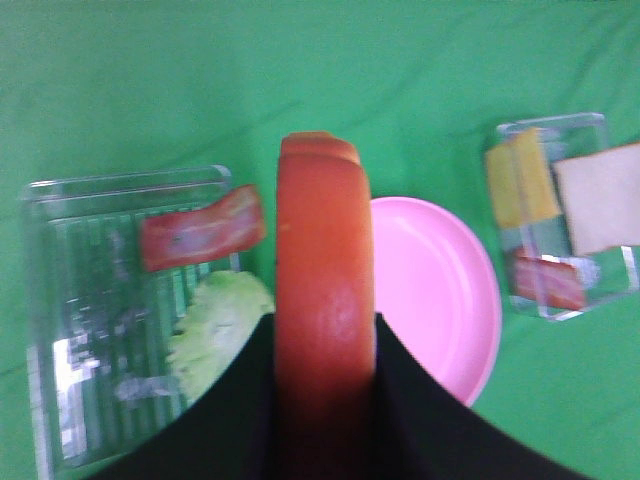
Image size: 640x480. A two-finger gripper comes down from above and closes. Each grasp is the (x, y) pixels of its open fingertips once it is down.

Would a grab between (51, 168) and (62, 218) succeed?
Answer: Yes

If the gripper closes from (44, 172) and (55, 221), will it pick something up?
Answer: Yes

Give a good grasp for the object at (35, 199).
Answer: [[49, 168], [68, 218]]

